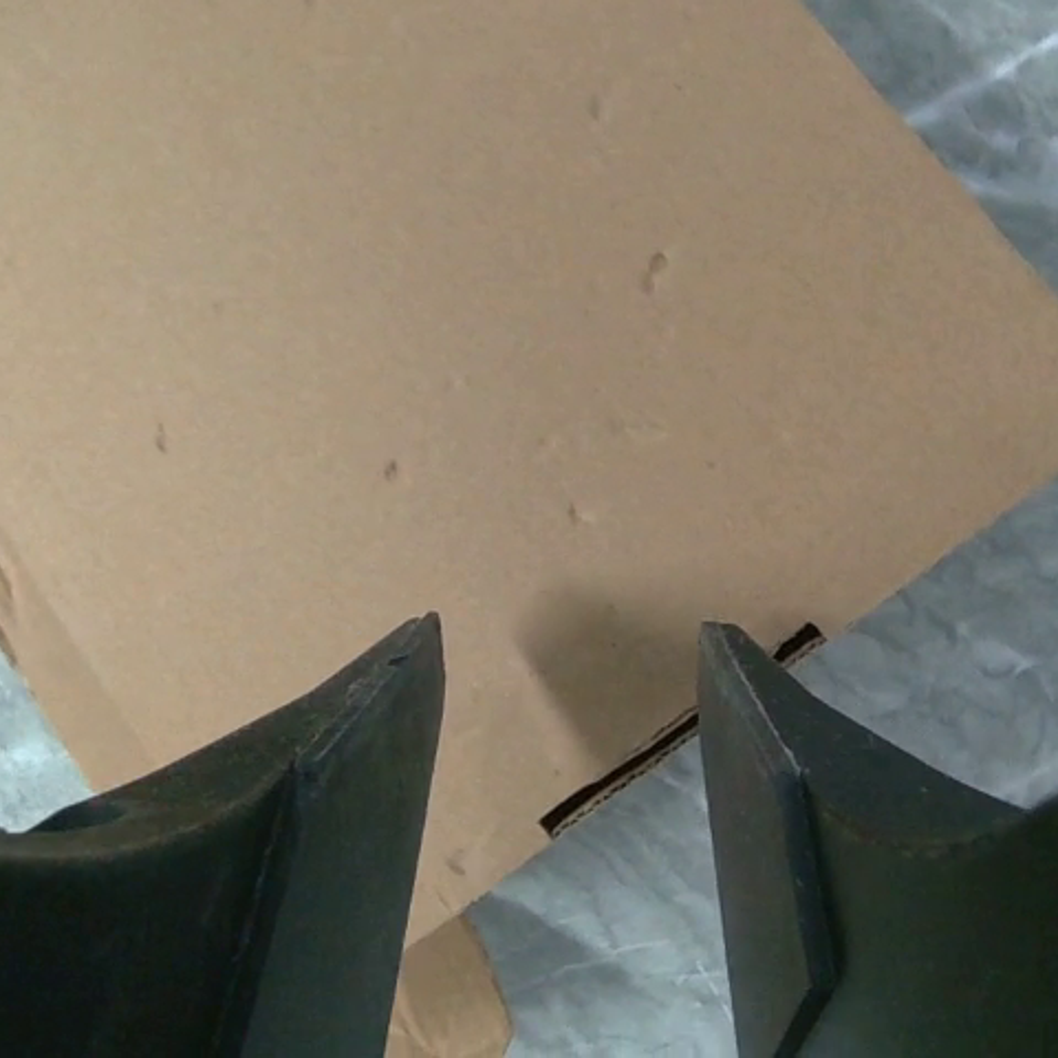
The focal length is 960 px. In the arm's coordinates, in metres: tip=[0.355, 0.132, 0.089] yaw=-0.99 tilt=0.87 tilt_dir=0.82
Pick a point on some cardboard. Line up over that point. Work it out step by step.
Cardboard: at (353, 314)
Going straight down, the gripper lands at: (601, 629)
Offset right in the image ≈ -0.046 m
Offset up in the image ≈ 0.057 m
Image right, in the arm's axes = (cos(yaw), sin(yaw)) = (cos(-0.99), sin(-0.99)) = (0.549, -0.836)
Image up, in the arm's axes = (-sin(yaw), cos(yaw)) = (0.836, 0.549)
Move = offset right · image right + offset up · image up = -0.046 · (0.549, -0.836) + 0.057 · (0.836, 0.549) = (0.022, 0.070) m
Target = tip + move = (0.355, 0.132) + (0.022, 0.070) = (0.377, 0.202) m
Distance to move = √(0.022² + 0.070²) = 0.073 m
Lined up already (within 0.02 m)? 0.073 ≥ 0.02, so no
